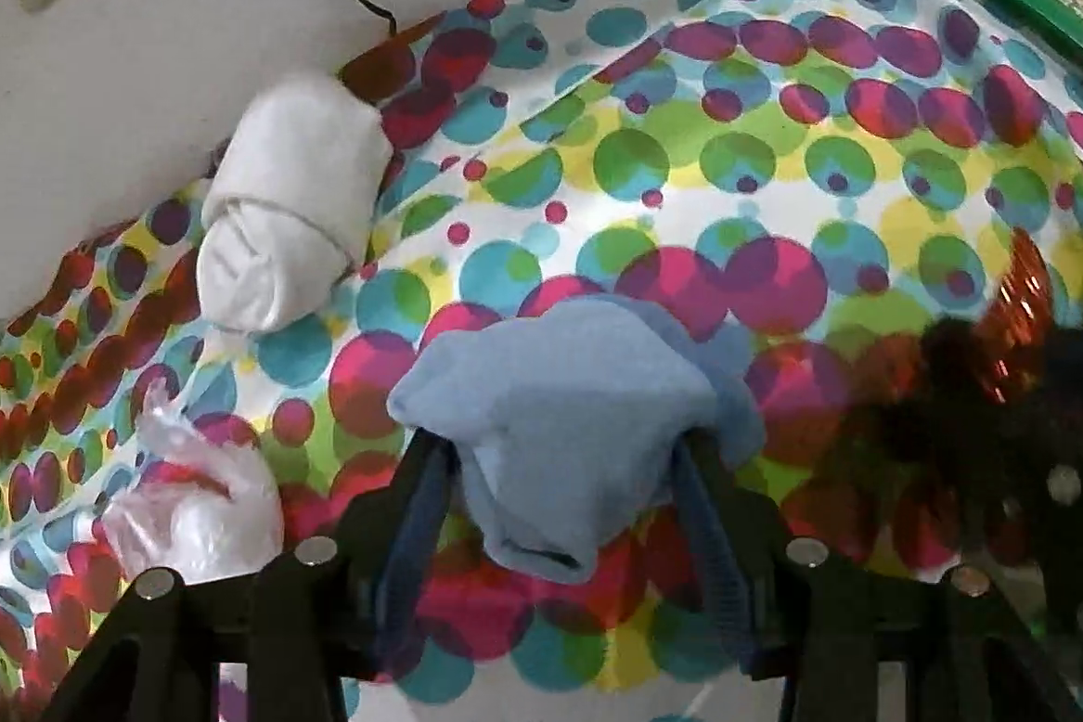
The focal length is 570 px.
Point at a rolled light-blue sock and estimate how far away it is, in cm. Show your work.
Pixel: (572, 381)
Edge pixels: (506, 320), (647, 510)
Apparent size = √((647 − 506)² + (510 − 320)²) = 237 px
True size ≈ 4.8 cm
Distance from the camera = focal length × true size / apparent size = 570 × 4.8 / 237 = 11.5 cm
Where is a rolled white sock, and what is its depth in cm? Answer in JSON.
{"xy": [293, 205], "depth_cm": 13.7}
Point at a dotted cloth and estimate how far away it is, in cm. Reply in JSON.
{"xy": [757, 131], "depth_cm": 17.3}
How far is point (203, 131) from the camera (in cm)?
20.3
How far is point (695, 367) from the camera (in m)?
0.114
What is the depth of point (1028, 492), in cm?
7.6
